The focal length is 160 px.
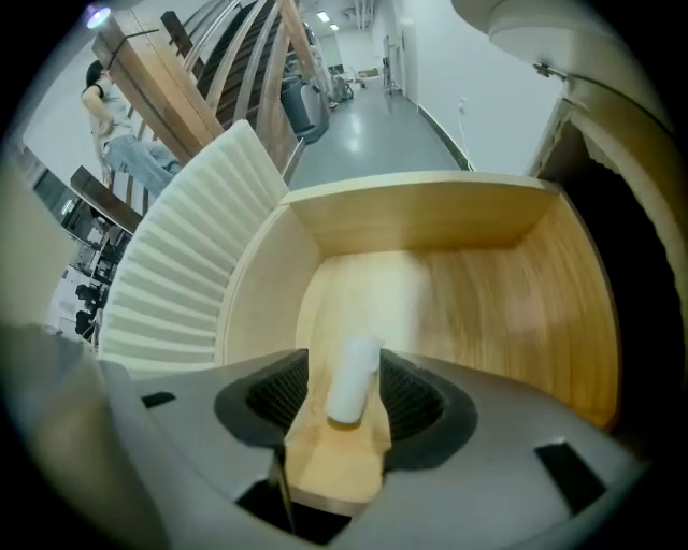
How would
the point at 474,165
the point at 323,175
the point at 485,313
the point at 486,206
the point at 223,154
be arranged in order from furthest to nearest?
the point at 323,175 > the point at 474,165 > the point at 485,313 > the point at 486,206 > the point at 223,154

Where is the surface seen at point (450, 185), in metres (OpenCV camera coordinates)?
(0.081, -0.068, 0.104)

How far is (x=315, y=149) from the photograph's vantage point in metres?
1.30

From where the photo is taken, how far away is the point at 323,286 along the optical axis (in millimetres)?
207

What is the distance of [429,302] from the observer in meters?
0.17

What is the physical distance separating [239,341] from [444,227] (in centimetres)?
21.4

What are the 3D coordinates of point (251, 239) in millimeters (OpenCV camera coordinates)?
(-80, -29, 124)

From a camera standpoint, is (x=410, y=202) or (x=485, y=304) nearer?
(x=410, y=202)

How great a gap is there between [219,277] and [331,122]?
231.5cm

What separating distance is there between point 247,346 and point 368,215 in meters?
0.16

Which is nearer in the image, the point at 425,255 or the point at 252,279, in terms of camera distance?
the point at 252,279

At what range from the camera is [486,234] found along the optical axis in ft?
0.48

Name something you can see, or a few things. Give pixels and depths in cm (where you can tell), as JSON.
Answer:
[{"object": "open drawer", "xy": [452, 310], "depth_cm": 15.6}, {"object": "small white cylinder", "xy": [352, 379]}]

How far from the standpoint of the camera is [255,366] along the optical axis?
64mm

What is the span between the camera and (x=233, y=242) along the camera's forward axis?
0.11 metres

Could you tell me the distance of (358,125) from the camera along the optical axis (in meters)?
1.39

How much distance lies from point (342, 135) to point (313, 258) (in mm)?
1754

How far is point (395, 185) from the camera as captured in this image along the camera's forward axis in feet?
0.37
